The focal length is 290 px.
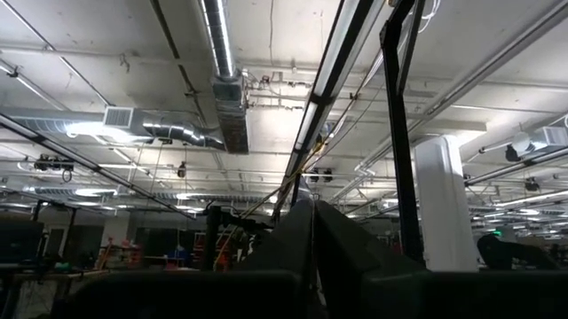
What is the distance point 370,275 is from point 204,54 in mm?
2702

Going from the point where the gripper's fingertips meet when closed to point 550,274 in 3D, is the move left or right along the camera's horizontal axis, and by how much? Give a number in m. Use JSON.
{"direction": "right", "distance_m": 0.023}

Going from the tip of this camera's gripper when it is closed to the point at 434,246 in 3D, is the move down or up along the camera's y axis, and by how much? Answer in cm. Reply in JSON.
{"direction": "down", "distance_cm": 96.6}

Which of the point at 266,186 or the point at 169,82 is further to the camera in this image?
the point at 266,186

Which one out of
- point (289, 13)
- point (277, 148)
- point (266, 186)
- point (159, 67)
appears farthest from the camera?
point (266, 186)

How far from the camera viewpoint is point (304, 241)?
72 mm

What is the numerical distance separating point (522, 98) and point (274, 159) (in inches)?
119.60

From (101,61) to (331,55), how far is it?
213.6 centimetres

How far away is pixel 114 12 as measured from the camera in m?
2.125

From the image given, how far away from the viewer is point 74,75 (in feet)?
9.184

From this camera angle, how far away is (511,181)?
464.8 cm

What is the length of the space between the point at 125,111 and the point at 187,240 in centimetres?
240.5

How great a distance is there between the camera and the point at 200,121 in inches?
139.08

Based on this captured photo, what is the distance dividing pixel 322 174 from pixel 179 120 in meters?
2.351

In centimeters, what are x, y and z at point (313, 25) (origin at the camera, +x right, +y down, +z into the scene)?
(20.5, -102.9, 215.0)

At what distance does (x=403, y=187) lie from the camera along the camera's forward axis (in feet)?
2.412

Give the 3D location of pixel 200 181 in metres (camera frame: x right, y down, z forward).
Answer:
(-1.490, 0.334, 4.961)

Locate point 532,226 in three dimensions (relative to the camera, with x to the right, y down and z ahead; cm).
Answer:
(428.8, 112.8, 495.7)

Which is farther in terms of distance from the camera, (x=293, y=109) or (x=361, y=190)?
(x=361, y=190)

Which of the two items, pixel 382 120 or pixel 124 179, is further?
pixel 124 179

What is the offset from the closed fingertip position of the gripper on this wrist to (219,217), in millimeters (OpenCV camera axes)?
(-281, 207, 1058)

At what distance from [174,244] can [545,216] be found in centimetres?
630.6

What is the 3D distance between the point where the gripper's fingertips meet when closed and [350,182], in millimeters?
4777

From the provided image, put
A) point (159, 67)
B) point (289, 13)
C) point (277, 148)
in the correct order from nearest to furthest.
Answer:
point (289, 13) < point (159, 67) < point (277, 148)

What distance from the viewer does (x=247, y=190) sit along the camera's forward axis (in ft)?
16.930

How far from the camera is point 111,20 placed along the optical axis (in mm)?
2192

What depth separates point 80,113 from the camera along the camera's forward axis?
317.7 cm
